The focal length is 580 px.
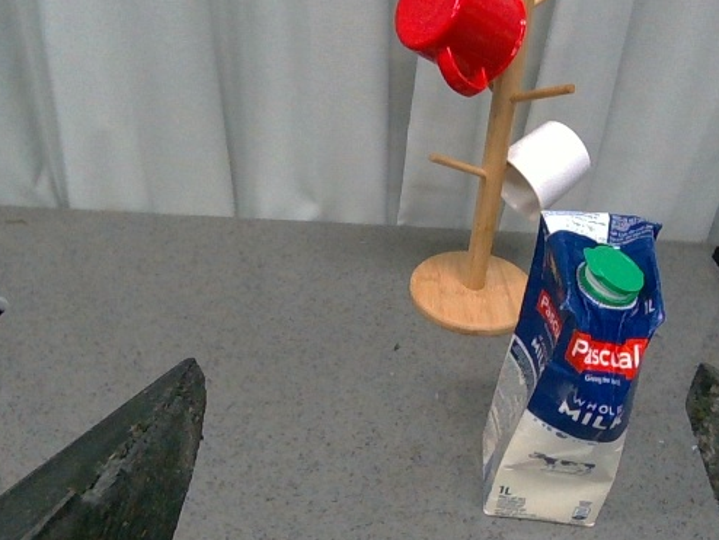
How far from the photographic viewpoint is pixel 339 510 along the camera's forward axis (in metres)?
0.38

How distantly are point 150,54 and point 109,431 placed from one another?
2.015ft

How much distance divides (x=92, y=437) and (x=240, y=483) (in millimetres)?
348

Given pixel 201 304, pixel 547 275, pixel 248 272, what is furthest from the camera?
pixel 248 272

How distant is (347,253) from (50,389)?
0.32m

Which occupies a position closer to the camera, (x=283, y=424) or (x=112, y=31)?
(x=283, y=424)

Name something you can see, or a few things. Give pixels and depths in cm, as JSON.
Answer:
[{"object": "milk carton", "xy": [571, 370], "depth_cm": 28.8}]

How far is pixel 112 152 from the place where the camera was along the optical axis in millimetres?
676

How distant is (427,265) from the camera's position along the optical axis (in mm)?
614

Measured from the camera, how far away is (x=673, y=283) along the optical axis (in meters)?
0.63

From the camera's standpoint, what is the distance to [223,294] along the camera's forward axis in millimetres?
581

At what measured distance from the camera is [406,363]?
1.657 feet

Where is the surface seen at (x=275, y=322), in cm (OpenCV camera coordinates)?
(-7.8, 4.9, 54.6)

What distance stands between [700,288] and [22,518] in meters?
0.69

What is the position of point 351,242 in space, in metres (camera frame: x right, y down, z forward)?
(-0.009, -0.032, 0.671)

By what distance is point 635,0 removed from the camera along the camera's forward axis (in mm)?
558

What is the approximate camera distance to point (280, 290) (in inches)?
23.17
